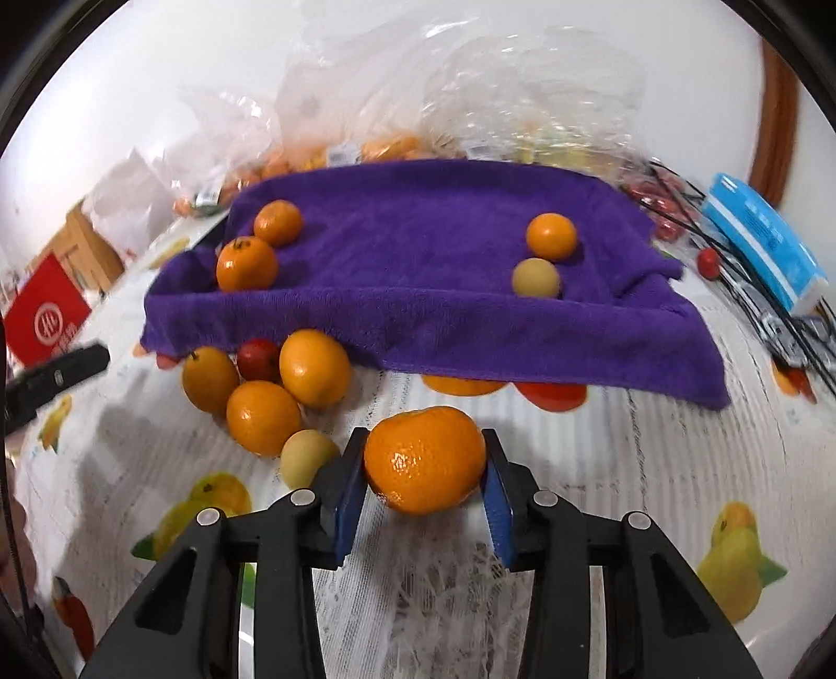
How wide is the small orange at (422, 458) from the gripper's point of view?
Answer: Roughly 3.8 centimetres
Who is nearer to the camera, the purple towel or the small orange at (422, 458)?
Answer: The small orange
